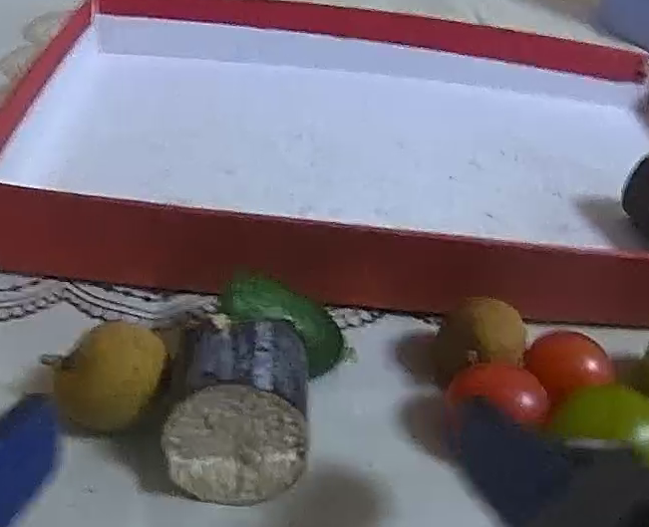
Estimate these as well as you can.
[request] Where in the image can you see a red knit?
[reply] No red knit in this image
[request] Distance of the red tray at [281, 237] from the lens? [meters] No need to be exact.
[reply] 0.21
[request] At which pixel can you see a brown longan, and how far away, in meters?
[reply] [111, 376], 0.17 m
